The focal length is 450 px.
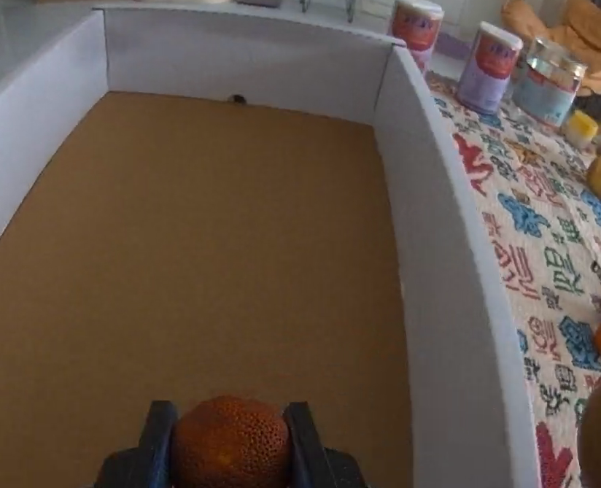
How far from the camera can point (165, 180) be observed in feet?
1.125

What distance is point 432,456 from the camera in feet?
0.695

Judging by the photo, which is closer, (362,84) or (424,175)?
(424,175)

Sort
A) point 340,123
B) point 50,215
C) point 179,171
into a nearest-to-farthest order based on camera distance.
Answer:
point 50,215 → point 179,171 → point 340,123

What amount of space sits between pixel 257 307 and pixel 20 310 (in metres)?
0.150

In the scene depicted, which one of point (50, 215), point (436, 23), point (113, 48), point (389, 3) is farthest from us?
point (389, 3)

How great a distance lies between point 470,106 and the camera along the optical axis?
571 millimetres

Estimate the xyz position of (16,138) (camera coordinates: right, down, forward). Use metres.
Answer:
(-0.193, -0.080, 0.263)

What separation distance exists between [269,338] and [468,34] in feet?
9.952

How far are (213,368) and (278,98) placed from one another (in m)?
0.292

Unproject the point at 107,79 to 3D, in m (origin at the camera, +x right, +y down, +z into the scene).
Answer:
(-0.190, -0.176, 0.412)

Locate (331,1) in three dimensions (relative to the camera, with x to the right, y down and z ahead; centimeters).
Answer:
(24.2, -150.1, 250.0)

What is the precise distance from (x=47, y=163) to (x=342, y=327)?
0.891 ft

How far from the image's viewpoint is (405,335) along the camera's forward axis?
283 mm

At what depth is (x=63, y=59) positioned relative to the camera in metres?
0.309

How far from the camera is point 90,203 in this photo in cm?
31.1

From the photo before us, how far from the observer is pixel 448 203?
0.266m

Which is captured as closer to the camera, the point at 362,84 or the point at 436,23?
the point at 362,84

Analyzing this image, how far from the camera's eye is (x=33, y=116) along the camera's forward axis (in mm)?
282

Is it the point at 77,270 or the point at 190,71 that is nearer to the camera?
the point at 77,270

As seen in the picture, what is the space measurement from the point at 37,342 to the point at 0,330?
2.8 centimetres

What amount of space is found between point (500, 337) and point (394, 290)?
0.121m

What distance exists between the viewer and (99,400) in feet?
0.693
